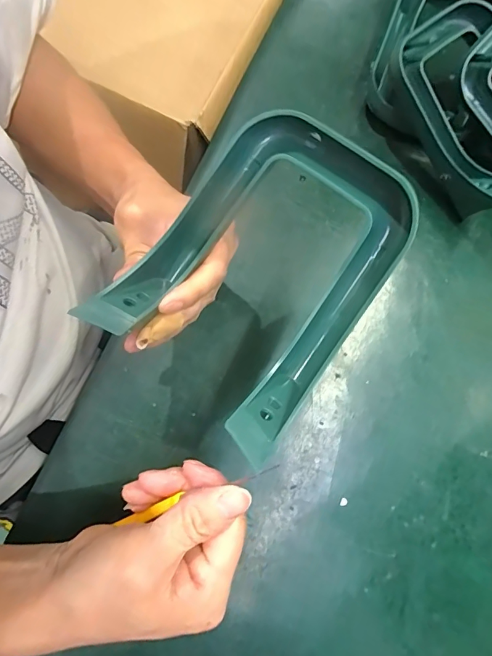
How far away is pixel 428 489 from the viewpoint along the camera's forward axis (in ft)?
1.05

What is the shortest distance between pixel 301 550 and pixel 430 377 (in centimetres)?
17.2

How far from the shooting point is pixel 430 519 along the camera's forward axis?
12.45 inches

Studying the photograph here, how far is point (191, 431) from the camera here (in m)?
0.33

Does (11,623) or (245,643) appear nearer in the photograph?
(11,623)

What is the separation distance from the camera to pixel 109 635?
0.19 m

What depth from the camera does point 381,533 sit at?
314 millimetres

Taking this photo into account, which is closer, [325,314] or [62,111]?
[325,314]

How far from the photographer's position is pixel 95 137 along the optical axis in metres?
0.31

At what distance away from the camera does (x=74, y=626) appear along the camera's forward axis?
0.19 meters

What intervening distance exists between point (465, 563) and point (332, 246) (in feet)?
0.90

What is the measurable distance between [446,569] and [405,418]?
0.372 ft

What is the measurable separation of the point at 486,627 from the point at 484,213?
0.33 m

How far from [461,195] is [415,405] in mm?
181

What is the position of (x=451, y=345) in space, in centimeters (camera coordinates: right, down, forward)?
(17.3, 1.5, 34.4)

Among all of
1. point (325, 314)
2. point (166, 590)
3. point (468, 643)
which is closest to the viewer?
point (166, 590)

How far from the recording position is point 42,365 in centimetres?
33.1

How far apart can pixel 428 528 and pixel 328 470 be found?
87 mm

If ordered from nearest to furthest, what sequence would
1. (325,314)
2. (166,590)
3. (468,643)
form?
1. (166,590)
2. (325,314)
3. (468,643)

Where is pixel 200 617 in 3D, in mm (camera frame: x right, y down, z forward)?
(-22, 136, 191)

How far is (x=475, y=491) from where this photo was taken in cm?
32.1

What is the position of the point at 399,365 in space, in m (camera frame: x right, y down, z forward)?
(0.129, 0.032, 0.342)

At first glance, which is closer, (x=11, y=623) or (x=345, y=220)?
(x=11, y=623)
